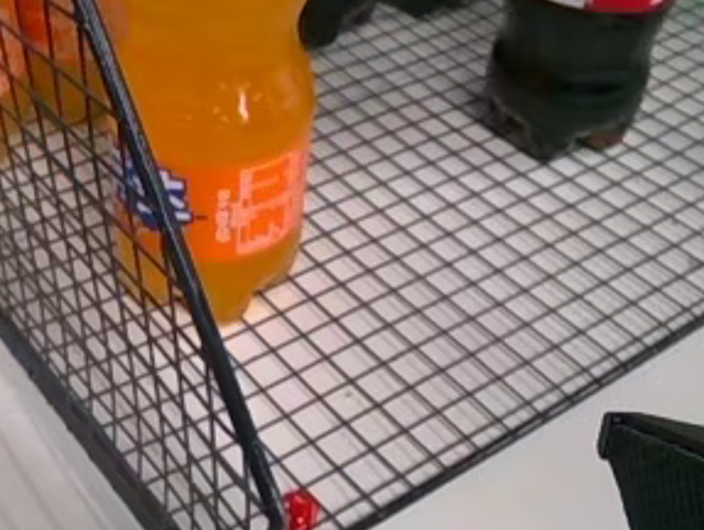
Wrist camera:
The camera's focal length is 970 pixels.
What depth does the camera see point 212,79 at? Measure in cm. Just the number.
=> 26.3
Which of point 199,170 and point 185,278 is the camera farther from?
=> point 199,170
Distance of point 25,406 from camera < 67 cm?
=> Yes
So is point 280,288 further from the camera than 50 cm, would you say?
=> No
